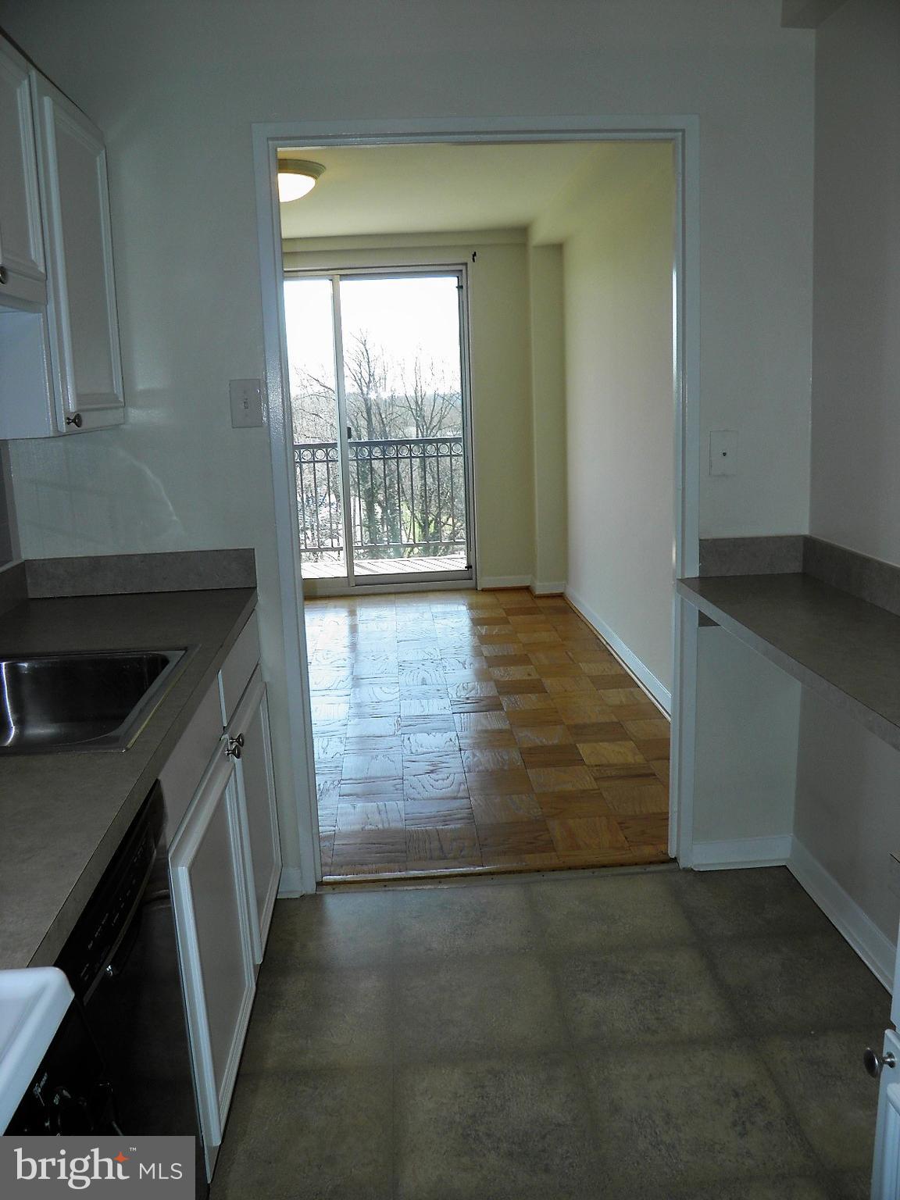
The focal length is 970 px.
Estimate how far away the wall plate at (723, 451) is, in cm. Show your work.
Opposite edges: (723, 430), (722, 477)
Physical size ≈ 12.4 cm
Size in pixels = √((723 - 722)² + (477 - 430)²) = 47 px
Distance from the camera = focal length × physical size / size in pixels = 970 × 12.4 / 47 = 255.9 cm
